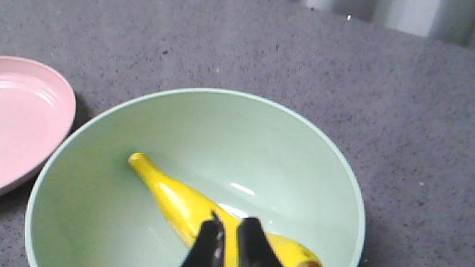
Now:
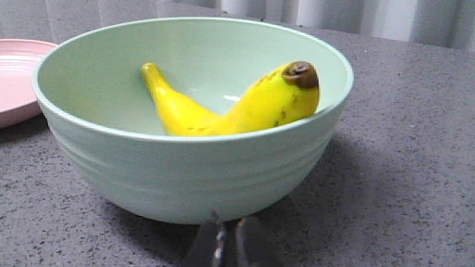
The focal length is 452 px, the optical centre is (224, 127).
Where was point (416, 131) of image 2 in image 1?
[425, 192]
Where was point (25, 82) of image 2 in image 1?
[18, 113]
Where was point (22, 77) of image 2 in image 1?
[15, 105]
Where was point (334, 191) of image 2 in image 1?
out of view
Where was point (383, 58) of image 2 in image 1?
[399, 68]
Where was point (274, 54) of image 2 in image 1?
[282, 137]
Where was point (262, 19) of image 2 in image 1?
out of view
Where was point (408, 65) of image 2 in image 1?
[425, 80]
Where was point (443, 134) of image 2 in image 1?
[453, 197]
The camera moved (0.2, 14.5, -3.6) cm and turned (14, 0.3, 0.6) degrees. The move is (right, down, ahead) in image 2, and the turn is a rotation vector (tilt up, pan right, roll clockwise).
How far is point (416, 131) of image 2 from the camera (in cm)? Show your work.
Match in image 1: (425, 192)
Lens distortion: small
Without the rotation = (425, 192) rotated by (-14, -0.3, -0.6) degrees = (437, 309)
Parallax in y = 309 - 131 = 178 px
Pixels from centre = 309 - 127 = 182 px
Depth = (focal length * move down - pixels from centre * move ahead) / parallax = (452 * 14.5 - 182 * (-3.6)) / 178 = (6554 - (-655.2)) / 178 = 7209.2 / 178 = 40.5 cm
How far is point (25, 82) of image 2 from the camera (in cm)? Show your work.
Match in image 1: (18, 113)
Lens distortion: small
Without the rotation = (18, 113) rotated by (-14, -0.3, -0.6) degrees = (11, 227)
Parallax in y = 227 - 82 = 145 px
Pixels from centre = 227 - 127 = 100 px
Depth = (focal length * move down - pixels from centre * move ahead) / parallax = (452 * 14.5 - 100 * (-3.6)) / 145 = (6554 - (-360)) / 145 = 6914 / 145 = 47.7 cm
